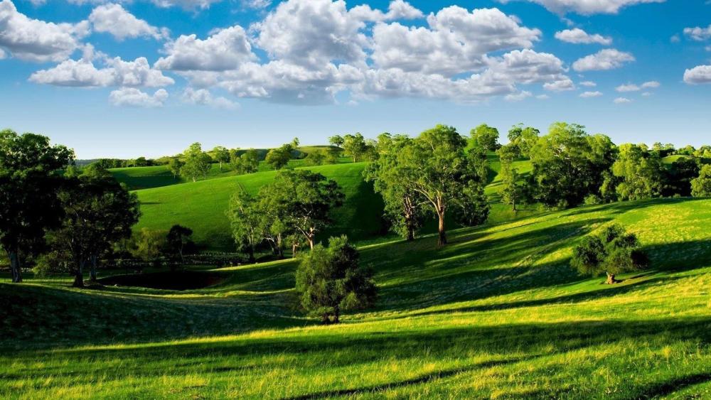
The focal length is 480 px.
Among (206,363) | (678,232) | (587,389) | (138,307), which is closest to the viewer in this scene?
(587,389)

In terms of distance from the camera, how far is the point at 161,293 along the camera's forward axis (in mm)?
70438

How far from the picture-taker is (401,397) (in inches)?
508

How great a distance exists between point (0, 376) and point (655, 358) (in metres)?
23.6

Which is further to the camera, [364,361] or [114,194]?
[114,194]

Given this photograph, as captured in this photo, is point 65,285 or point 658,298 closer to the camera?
point 658,298

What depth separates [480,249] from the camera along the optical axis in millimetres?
69438

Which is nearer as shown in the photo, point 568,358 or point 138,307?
point 568,358

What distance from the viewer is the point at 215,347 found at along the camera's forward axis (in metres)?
24.5

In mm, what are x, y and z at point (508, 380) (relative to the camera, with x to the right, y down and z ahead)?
(4598, 5420, 14320)

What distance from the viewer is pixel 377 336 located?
2631cm

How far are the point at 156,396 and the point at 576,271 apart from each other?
161 feet

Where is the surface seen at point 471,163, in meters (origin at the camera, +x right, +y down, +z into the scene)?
(18.26, -5.69, 74.94)

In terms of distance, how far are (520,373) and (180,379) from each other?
11551 mm

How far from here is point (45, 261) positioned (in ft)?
216

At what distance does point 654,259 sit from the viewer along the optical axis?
49.8 m

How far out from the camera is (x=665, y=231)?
57.8 metres

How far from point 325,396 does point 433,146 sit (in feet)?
215

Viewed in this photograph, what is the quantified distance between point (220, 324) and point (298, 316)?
33.1 ft

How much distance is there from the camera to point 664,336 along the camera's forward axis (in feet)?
63.8

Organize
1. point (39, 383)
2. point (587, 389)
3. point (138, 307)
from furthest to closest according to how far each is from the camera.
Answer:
point (138, 307)
point (39, 383)
point (587, 389)

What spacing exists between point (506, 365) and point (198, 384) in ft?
34.8

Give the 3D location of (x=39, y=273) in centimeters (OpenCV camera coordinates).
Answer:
(-4827, 1129, 7288)
